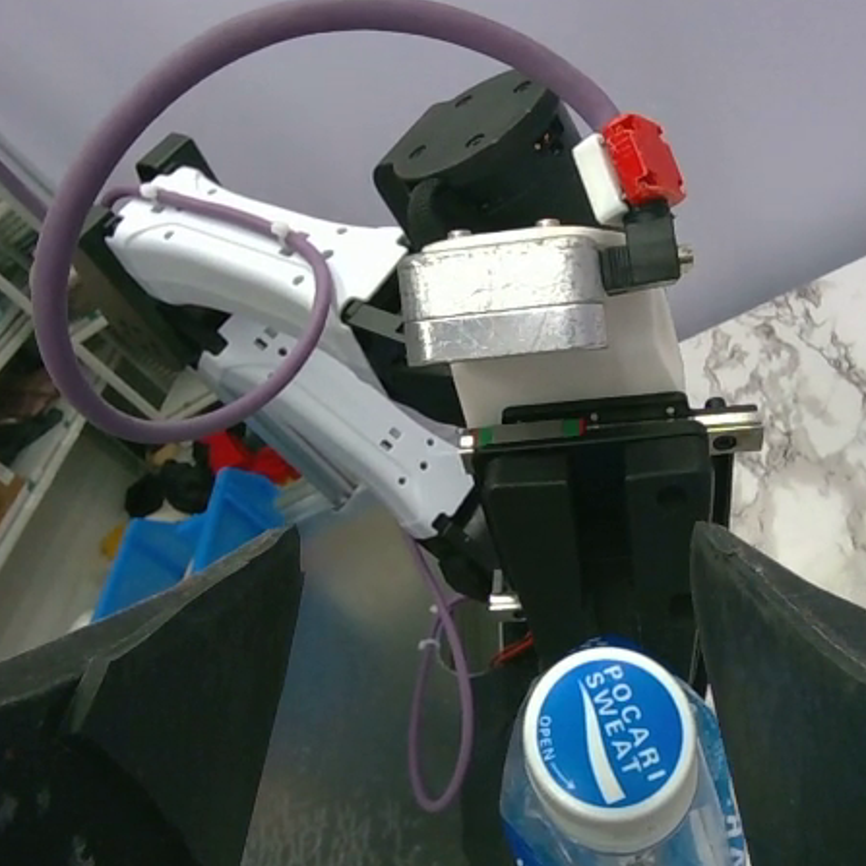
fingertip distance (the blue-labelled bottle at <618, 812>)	53 millimetres
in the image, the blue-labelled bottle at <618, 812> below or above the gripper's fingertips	below
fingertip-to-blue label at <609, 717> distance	40 millimetres
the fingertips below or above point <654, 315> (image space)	below
